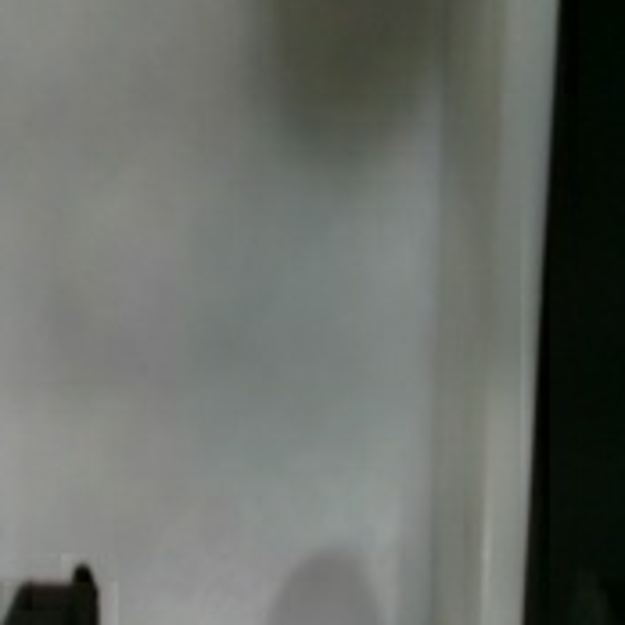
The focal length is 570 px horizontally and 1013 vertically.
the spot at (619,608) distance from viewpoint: 3.0 inches.
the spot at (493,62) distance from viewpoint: 4.2 inches.
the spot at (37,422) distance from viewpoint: 4.3 inches.
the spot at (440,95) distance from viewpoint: 4.2 inches.
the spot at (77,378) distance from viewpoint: 4.2 inches.
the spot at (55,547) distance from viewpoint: 4.4 inches.
